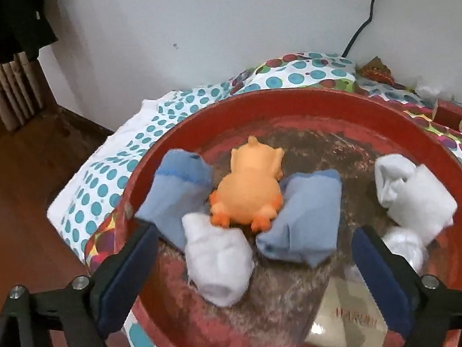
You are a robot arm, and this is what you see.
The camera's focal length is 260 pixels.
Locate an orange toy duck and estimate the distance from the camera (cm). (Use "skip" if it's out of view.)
(248, 186), 19.4 centimetres
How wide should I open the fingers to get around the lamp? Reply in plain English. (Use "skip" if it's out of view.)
skip
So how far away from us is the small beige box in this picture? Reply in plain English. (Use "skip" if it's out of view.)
The small beige box has a depth from the camera of 11.1 centimetres.
